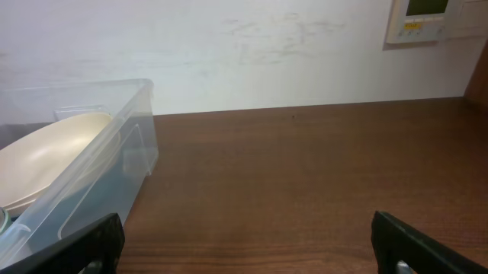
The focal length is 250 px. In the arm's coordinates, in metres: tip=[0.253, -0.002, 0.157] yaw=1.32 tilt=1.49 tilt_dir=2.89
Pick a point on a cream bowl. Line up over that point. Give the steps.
Cream bowl: pixel (46, 153)
Spot straight below the gripper: below the picture
Offset right in the picture ~ -0.334 m
Offset up in the picture ~ 0.274 m
Picture right, in the arm's axes = (cos(yaw), sin(yaw)) = (cos(1.32), sin(1.32)) = (0.248, 0.969)
Picture up, in the arm's axes = (-sin(yaw), cos(yaw)) = (-0.969, 0.248)
Move = offset right * picture right + offset up * picture up = -0.334 * (0.248, 0.969) + 0.274 * (-0.969, 0.248) = (-0.348, -0.256) m
Target = tip + move = (0.253, -0.002) + (-0.348, -0.256) = (-0.095, -0.258) m
Distance to move = sqrt((-0.348)**2 + (-0.256)**2) = 0.432 m
Already lined up (within 0.02 m)? 0.432 >= 0.02, so no
